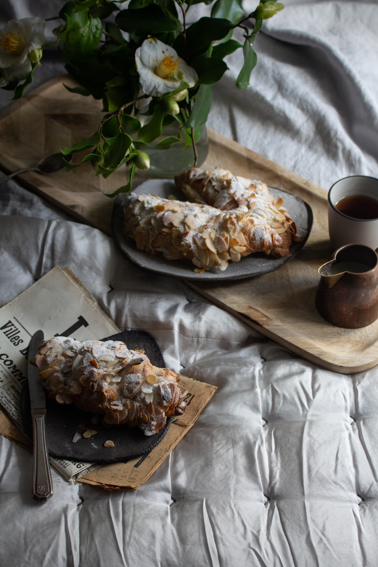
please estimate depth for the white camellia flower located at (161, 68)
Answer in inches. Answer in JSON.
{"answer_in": 32.1}
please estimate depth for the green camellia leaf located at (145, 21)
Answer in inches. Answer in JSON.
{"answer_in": 32.6}
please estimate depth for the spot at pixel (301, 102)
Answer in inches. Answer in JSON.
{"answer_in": 43.6}
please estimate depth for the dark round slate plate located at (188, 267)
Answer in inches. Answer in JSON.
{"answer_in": 33.7}
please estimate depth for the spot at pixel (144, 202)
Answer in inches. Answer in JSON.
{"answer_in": 34.3}
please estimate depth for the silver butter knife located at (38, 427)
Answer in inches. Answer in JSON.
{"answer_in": 28.9}
